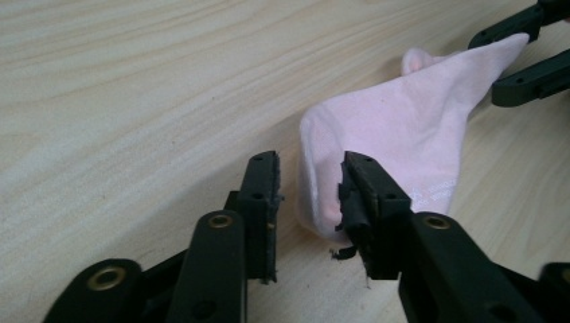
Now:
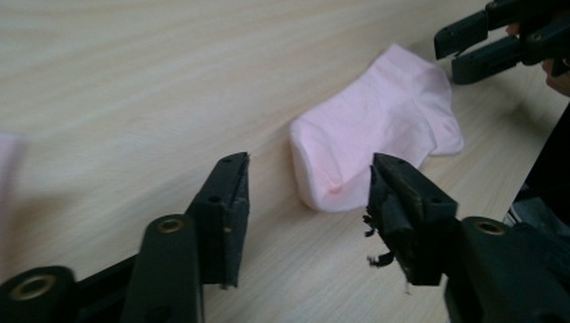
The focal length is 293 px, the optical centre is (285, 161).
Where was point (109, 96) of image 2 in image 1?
[87, 216]
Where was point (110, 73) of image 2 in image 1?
[89, 176]
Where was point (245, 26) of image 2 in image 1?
[272, 70]
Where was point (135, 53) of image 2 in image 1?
[123, 137]
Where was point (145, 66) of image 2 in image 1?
[139, 157]
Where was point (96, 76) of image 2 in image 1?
[67, 185]
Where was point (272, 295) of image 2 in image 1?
out of view
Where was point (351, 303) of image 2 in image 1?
out of view
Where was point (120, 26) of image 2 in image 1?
[102, 96]
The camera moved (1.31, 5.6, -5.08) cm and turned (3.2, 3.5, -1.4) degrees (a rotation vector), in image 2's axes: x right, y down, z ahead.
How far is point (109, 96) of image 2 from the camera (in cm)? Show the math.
Match in image 1: (87, 216)
Lens distortion: small
Corrected for the turn = (87, 216) rotated by (-3.2, -3.5, 1.4) degrees = (56, 231)
Shift in y = 231 - 96 = 135 px
Pixels from centre = 231 - 161 = 70 px
Depth = (focal length * move down - pixels from centre * move ahead) / shift = (293 * 5.6 - 70 * (-5.08)) / 135 = (1640.8 - (-355.6)) / 135 = 1996.4 / 135 = 14.8 cm
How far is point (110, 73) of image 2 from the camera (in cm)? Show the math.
Match in image 1: (89, 176)
Lens distortion: small
Corrected for the turn = (89, 176) rotated by (-3.2, -3.5, 1.4) degrees = (61, 188)
Shift in y = 188 - 73 = 115 px
Pixels from centre = 188 - 161 = 27 px
Depth = (focal length * move down - pixels from centre * move ahead) / shift = (293 * 5.6 - 27 * (-5.08)) / 115 = (1640.8 - (-137.16)) / 115 = 1777.96 / 115 = 15.5 cm
